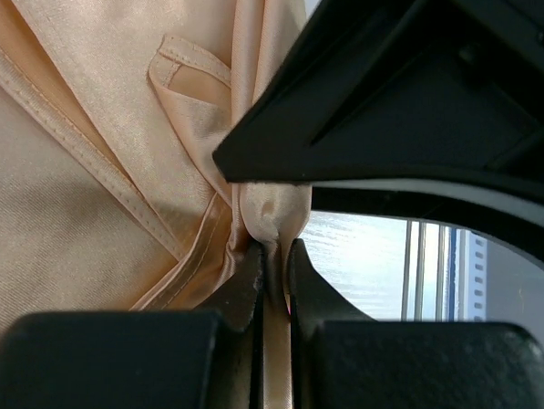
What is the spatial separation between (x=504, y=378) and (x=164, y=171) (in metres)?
0.123

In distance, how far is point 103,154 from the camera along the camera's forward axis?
120mm

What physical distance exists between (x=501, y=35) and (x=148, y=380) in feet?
0.271

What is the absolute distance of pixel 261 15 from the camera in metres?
0.137

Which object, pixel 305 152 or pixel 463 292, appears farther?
pixel 463 292

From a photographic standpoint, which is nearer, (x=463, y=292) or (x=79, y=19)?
(x=79, y=19)

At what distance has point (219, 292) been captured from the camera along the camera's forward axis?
0.094 m

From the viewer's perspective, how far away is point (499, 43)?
70 millimetres

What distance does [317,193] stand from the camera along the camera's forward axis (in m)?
0.160

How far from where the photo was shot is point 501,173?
7.0 centimetres

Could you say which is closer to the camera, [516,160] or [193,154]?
[516,160]

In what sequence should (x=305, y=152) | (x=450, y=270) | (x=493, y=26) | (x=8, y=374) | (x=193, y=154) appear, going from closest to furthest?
(x=8, y=374) < (x=493, y=26) < (x=305, y=152) < (x=193, y=154) < (x=450, y=270)

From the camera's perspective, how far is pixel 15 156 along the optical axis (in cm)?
10.5

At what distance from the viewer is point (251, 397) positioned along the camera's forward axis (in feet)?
0.252

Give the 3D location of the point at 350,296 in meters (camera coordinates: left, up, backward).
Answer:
(-0.044, -0.052, -0.200)

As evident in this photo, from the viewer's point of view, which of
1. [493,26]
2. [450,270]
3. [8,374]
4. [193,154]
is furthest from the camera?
[450,270]

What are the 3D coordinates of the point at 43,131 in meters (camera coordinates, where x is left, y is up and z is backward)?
(0.070, 0.022, -0.110)

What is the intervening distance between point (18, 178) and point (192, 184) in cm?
5.6

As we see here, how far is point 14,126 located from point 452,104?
120mm

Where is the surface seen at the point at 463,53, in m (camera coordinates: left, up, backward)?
(-0.046, 0.036, -0.084)

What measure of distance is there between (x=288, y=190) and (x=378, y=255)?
106 mm

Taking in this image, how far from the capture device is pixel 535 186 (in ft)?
0.217

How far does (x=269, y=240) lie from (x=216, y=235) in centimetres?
2.3
